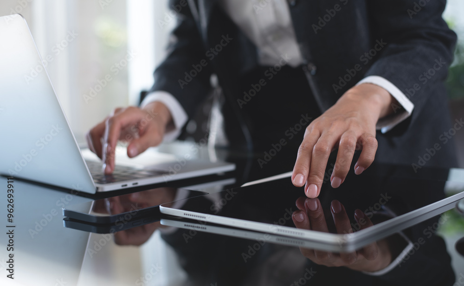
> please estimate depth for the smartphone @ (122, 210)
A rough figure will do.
Approx. 46 centimeters.
